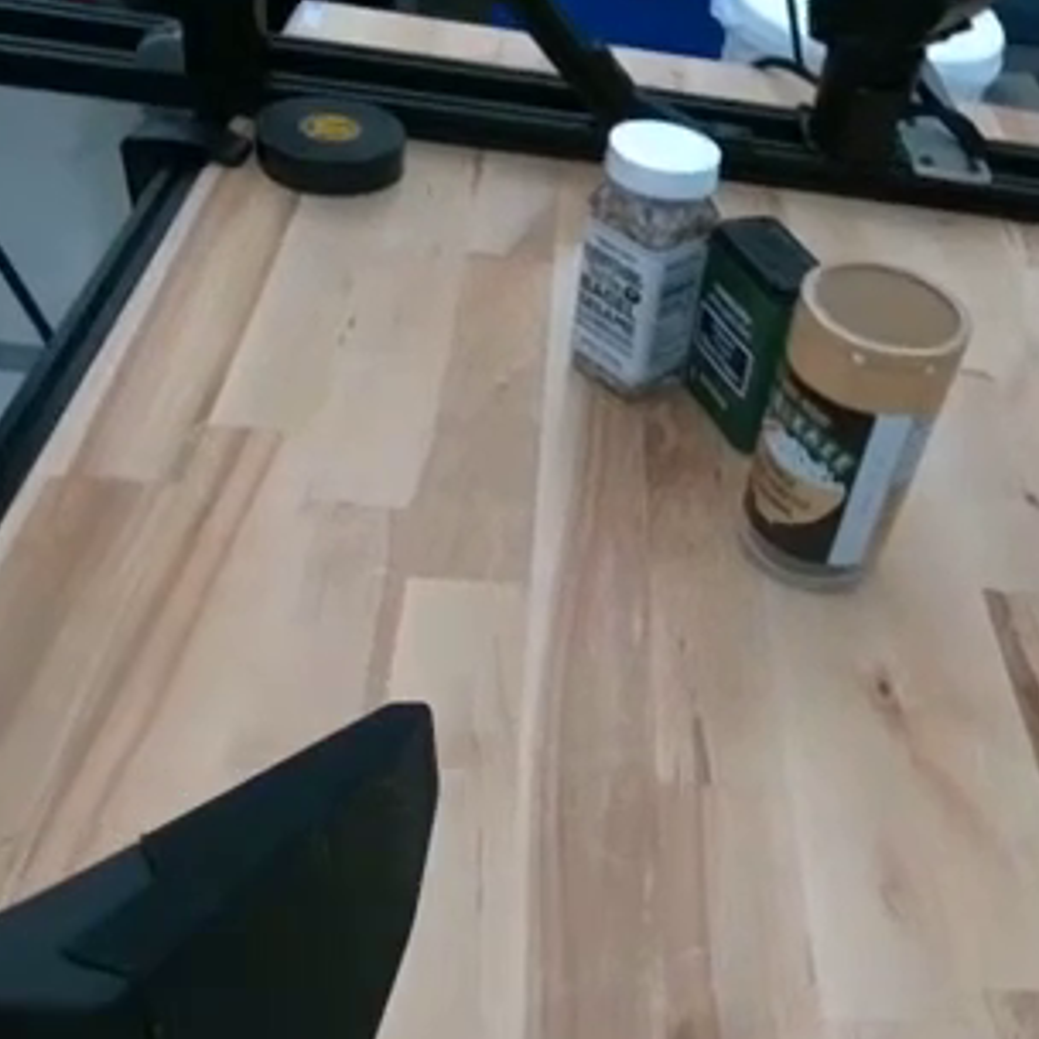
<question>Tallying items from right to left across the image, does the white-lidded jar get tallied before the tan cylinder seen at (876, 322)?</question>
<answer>no</answer>
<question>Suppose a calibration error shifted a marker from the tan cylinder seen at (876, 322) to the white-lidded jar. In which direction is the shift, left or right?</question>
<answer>left</answer>
